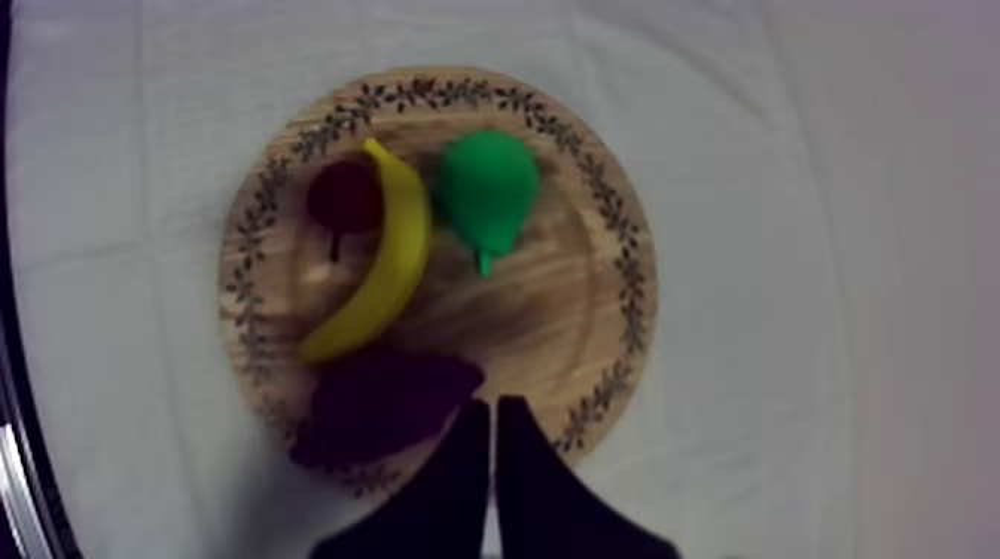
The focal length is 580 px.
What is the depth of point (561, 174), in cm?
41.0
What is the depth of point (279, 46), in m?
0.361
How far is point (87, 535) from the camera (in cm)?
30.3
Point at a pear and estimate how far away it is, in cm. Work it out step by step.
Position in the image: (485, 191)
Edges: (445, 151), (523, 229)
Apparent span = sqrt((523 - 445)^2 + (229 - 151)^2) = 110 px
True span ≈ 7.0 cm
Distance = focal length * true span / apparent span = 580 * 7.0 / 110 = 36.9 cm
